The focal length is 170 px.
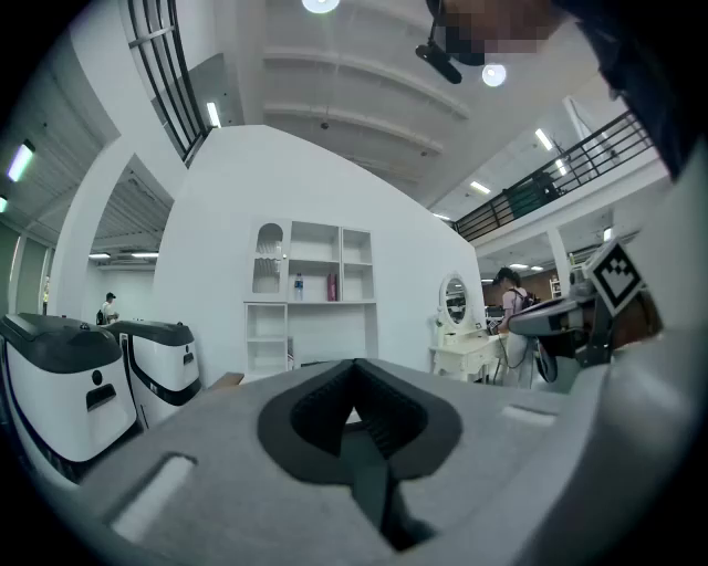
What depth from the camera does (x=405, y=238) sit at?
1859 mm

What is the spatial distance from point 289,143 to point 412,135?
381.2 centimetres

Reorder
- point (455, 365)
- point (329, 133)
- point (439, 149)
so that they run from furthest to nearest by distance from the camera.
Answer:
point (439, 149), point (329, 133), point (455, 365)

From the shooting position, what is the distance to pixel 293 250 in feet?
4.666

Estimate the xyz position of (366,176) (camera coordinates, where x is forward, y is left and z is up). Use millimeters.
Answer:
(1908, -166, 1340)

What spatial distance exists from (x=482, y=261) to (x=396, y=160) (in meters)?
4.091

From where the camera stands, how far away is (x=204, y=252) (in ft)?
3.970

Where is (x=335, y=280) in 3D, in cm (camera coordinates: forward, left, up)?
(133.8, 14.5, 1.1)

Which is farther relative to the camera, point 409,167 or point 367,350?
point 409,167

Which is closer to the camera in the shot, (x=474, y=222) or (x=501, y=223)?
(x=501, y=223)

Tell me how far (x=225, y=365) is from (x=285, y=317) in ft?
2.450

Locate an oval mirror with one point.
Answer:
(454, 297)

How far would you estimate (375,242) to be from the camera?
5.600ft

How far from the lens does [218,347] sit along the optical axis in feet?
3.635

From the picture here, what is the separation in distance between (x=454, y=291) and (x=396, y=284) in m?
0.909

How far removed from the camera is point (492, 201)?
3.590 m

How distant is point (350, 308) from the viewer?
5.044 feet

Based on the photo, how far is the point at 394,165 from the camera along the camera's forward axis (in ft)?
14.340
